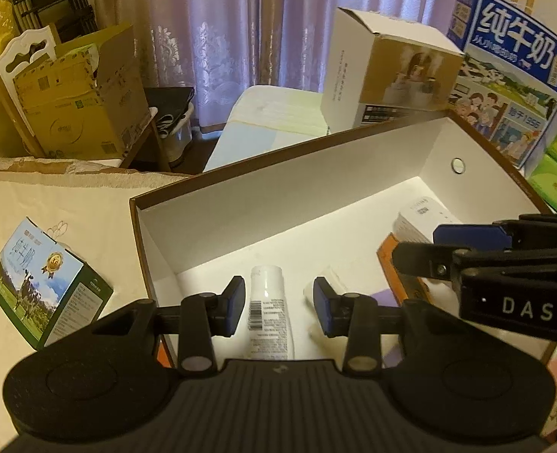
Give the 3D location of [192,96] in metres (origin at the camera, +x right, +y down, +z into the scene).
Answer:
(-0.461, -0.688, 1.351)

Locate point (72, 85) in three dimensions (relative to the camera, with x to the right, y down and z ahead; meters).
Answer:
(-0.607, -0.402, 0.586)

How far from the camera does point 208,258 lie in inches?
10.57

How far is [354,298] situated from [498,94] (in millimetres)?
441

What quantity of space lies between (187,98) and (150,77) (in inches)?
12.66

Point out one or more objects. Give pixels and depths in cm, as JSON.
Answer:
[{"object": "box", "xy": [287, 216], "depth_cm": 27.5}, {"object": "tube", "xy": [268, 307], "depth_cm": 22.8}]

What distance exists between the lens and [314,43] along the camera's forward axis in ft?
3.516

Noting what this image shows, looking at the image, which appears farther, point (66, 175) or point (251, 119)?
point (66, 175)

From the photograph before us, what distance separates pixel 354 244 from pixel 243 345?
0.503 feet

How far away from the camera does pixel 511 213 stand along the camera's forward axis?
0.234 metres

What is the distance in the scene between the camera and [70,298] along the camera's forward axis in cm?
39.8

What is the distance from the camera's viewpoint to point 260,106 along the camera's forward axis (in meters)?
0.431

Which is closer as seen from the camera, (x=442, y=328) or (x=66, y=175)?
(x=442, y=328)

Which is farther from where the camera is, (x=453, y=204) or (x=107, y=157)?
(x=107, y=157)

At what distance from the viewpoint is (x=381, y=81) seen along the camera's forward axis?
27.0cm

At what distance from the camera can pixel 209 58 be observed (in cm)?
119.9

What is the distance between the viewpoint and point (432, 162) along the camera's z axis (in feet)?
1.056

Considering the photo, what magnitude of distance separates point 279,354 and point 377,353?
16.5 centimetres
